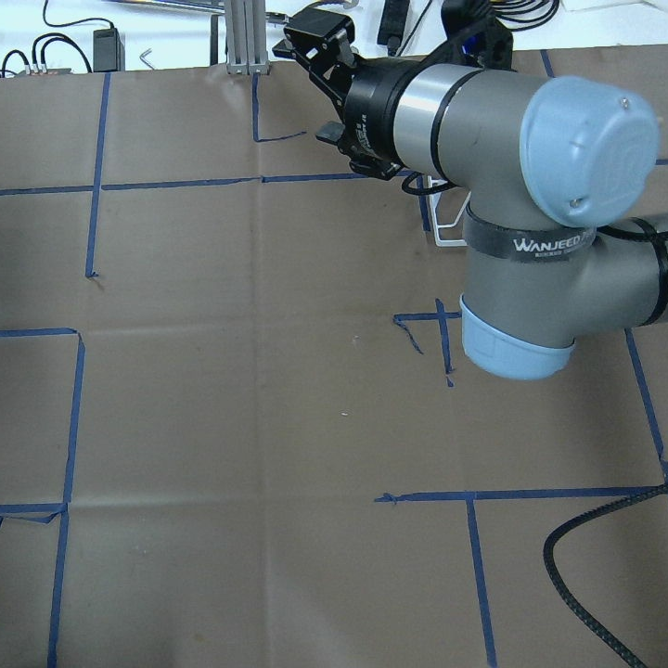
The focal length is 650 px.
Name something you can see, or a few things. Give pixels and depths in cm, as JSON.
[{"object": "aluminium frame post", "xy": [247, 56], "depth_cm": 103.7}, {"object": "black power adapter", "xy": [109, 50], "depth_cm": 119.7}]
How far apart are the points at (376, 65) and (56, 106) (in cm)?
73.6
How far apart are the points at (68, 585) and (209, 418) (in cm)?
25.7
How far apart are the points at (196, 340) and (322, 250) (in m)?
0.222
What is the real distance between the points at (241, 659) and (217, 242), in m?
0.543
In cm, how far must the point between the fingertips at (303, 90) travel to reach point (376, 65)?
13.3
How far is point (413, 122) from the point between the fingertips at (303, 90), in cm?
19.9
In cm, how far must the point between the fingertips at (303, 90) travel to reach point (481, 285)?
28.1
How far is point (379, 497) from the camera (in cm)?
77.8
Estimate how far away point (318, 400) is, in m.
0.837
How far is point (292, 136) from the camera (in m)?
1.010
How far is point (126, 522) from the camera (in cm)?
78.6
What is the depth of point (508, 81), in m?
0.391
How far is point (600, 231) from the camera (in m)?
0.426
